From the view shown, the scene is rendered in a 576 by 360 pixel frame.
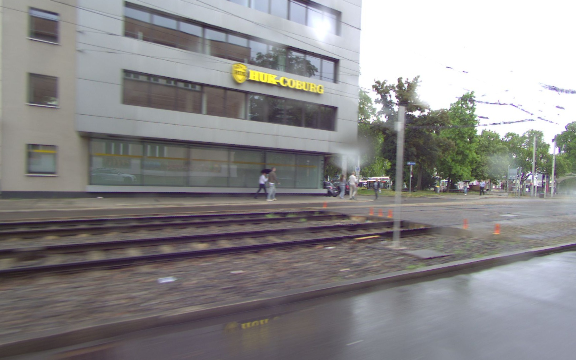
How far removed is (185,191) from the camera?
64.9 feet

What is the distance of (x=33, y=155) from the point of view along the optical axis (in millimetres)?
16339

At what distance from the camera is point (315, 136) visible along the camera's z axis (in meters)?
20.9

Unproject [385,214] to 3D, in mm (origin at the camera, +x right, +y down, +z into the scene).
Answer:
(3670, 1261, 12154)

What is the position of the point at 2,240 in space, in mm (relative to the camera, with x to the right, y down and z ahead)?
(-5834, 1186, 6749)

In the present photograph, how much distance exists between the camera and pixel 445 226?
10130 mm

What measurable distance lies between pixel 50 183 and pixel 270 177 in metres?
11.3

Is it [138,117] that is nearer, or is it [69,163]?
[138,117]

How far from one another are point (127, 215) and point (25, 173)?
9795 millimetres

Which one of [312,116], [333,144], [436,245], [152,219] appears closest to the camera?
[436,245]

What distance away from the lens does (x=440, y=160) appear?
45.7 m

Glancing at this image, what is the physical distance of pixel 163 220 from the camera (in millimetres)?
9259

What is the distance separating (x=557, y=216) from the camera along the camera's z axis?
13.7 metres

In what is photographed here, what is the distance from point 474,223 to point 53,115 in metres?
19.0

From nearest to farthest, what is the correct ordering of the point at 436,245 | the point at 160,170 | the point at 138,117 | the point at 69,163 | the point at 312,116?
1. the point at 436,245
2. the point at 138,117
3. the point at 69,163
4. the point at 160,170
5. the point at 312,116

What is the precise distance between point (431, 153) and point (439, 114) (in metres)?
5.03

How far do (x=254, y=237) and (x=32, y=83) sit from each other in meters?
16.1

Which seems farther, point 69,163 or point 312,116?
point 312,116

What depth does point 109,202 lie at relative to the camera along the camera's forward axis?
1501 centimetres

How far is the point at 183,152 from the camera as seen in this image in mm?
19909

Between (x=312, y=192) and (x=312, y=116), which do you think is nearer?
(x=312, y=192)

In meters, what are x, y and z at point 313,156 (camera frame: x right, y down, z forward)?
(1.89, -1.72, 24.55)

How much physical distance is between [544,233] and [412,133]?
29.9 metres
